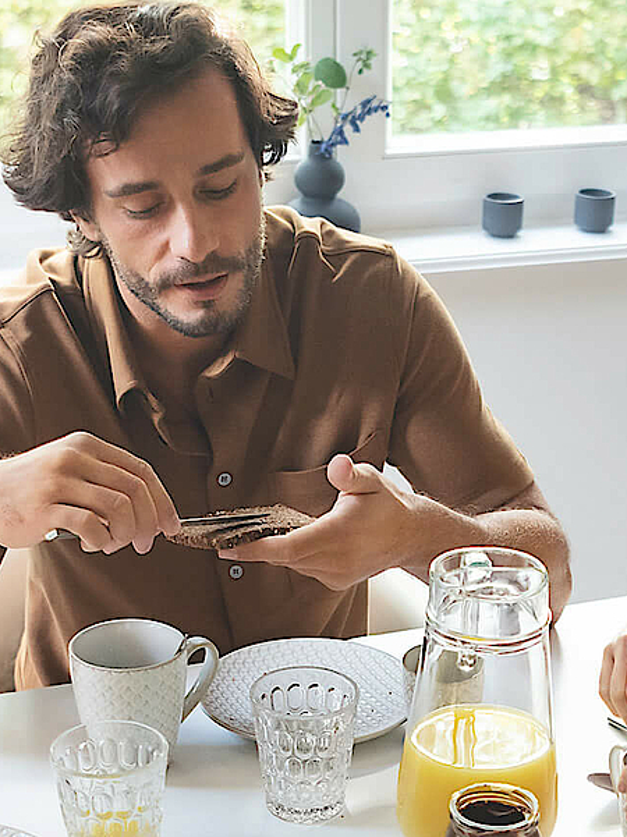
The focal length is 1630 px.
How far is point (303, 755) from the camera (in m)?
1.142
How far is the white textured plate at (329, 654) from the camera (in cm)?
133.0
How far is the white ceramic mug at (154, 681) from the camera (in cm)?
118.6
